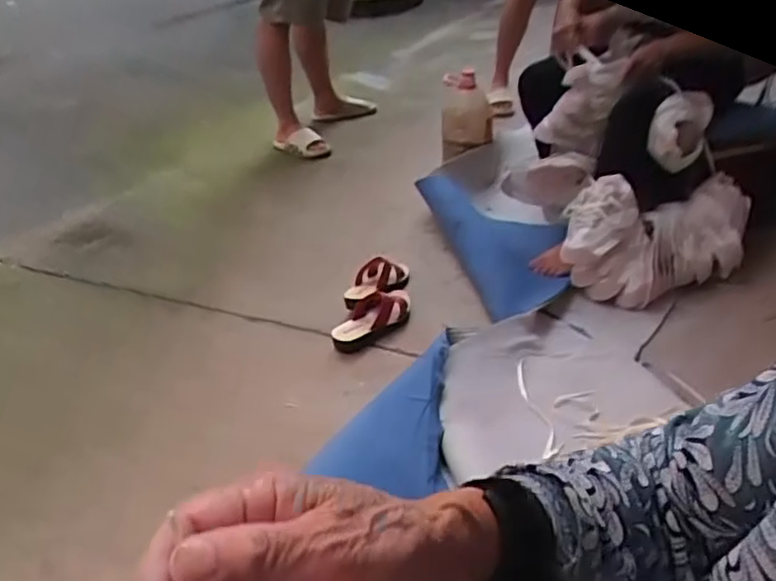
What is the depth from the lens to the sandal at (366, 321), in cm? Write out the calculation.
Edge pixels: (332, 341), (409, 296)
True size across the line of sight ≈ 19.4 cm
Apparent size = √((409 − 332)² + (341 − 296)²) = 89 px
Focal length ≈ 660 px
Distance from the camera = focal length × true size / apparent size = 660 × 19.4 / 89 = 143.9 cm
